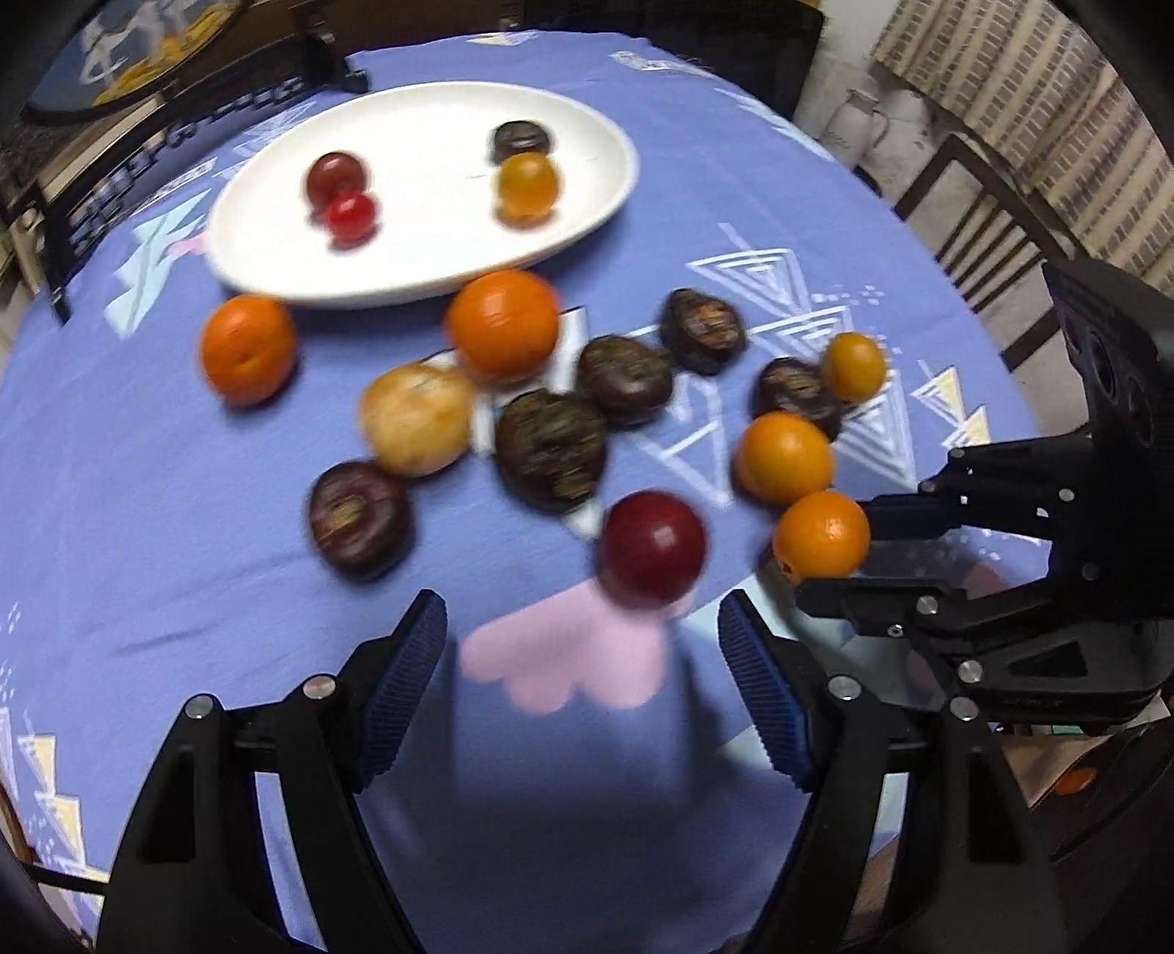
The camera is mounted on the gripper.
If you faced the camera, which of your ears, left or right, would be nearer to the small orange located at x=822, y=544? left
To centre the small orange located at x=822, y=544 in the photo, should the camera be panned right or left? right
